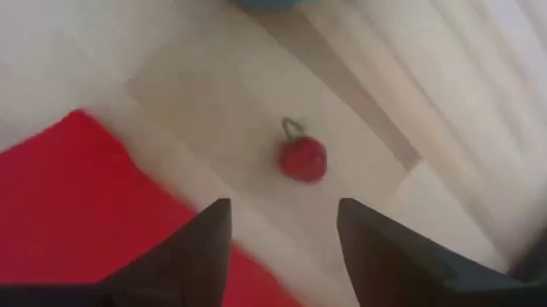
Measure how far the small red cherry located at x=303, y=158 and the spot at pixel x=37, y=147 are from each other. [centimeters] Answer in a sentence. The vector from the small red cherry located at x=303, y=158 to the spot at pixel x=37, y=147 has a length of 12 centimetres.
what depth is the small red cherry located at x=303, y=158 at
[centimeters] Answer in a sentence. The small red cherry located at x=303, y=158 is at a depth of 18 centimetres.
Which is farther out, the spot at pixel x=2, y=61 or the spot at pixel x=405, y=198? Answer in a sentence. For the spot at pixel x=2, y=61 versus the spot at pixel x=405, y=198, the deeper object is the spot at pixel x=405, y=198.
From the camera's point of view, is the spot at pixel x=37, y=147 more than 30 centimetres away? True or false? False.
